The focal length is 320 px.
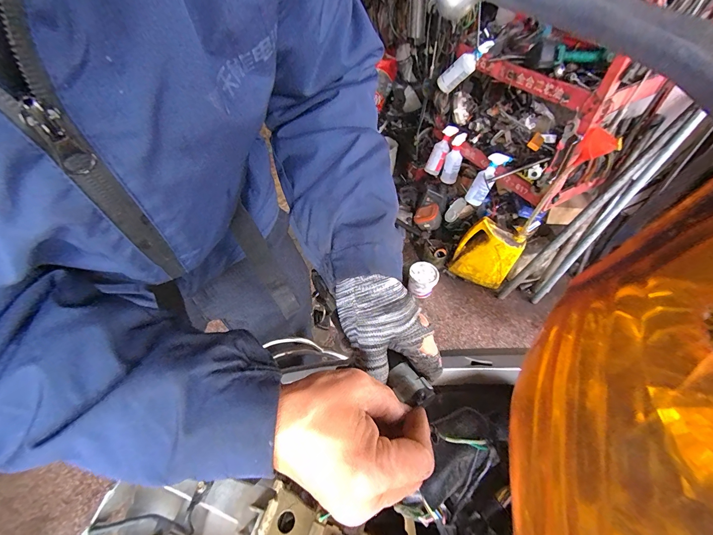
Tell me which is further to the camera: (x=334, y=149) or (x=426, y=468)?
(x=334, y=149)

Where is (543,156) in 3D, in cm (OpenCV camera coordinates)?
(70.5, -41.8, 119.9)

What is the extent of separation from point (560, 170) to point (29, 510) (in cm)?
185.7

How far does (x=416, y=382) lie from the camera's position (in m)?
0.256

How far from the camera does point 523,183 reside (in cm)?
117.2

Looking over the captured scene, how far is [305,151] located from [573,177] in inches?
49.83

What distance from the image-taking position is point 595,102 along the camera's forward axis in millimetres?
874

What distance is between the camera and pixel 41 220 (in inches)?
5.04

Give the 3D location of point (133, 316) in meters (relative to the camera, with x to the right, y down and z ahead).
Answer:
(-0.159, 0.035, 0.227)

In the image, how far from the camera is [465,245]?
1.323 m

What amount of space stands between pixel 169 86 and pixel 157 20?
0.022 metres

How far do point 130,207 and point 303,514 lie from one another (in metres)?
0.367

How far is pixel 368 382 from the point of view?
213 millimetres

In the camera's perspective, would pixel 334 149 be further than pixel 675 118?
No

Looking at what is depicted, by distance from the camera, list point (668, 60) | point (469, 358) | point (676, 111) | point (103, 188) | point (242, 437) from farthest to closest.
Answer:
point (676, 111), point (469, 358), point (242, 437), point (103, 188), point (668, 60)

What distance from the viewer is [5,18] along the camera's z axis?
9.1 cm

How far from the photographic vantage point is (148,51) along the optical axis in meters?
0.125

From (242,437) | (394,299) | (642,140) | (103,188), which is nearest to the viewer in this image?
(103,188)

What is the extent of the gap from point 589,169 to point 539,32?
56.5 centimetres

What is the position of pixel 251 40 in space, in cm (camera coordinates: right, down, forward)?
(-5.5, -12.1, 16.9)

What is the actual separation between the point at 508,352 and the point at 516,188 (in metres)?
1.045

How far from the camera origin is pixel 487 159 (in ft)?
4.176

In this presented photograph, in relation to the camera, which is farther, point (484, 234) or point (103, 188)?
point (484, 234)
